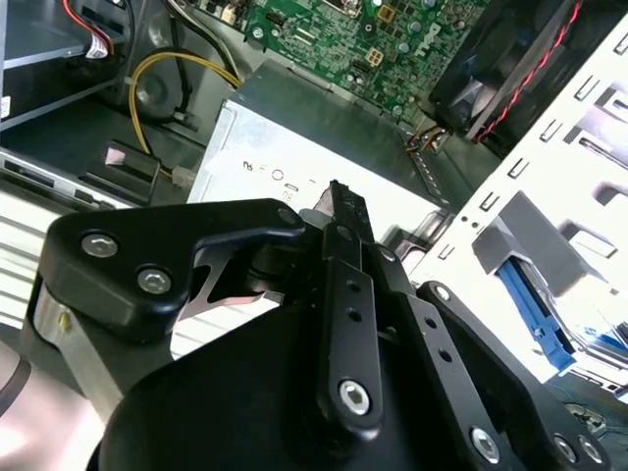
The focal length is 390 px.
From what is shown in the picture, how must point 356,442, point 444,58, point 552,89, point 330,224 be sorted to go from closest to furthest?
point 356,442
point 330,224
point 552,89
point 444,58

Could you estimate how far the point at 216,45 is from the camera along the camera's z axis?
309mm

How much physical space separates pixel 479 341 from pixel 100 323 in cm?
8.8

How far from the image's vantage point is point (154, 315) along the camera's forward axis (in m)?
0.070

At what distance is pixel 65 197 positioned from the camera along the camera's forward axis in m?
0.220

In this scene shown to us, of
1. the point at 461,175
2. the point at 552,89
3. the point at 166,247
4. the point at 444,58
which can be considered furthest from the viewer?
the point at 444,58

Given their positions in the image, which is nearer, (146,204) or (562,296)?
(146,204)

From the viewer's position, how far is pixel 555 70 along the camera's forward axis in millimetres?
181

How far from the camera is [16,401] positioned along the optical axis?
15.07 inches

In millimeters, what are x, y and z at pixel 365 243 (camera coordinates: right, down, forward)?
(17, 3, 127)

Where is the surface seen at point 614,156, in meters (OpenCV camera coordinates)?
(0.278, -0.071, 0.353)

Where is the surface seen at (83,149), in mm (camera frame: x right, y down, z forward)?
(-161, -59, 272)

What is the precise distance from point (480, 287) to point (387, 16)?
311 millimetres

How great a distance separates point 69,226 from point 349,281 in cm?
6.1

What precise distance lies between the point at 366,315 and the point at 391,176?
15.3 centimetres

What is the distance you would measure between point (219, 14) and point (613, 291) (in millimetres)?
510

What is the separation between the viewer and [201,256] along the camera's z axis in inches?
3.57

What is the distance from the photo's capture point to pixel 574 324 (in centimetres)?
31.7

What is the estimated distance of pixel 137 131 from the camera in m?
0.287

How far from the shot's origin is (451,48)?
0.305 m

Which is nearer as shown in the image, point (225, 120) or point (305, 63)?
point (225, 120)

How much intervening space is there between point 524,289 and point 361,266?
0.300 m

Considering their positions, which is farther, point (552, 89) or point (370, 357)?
point (552, 89)
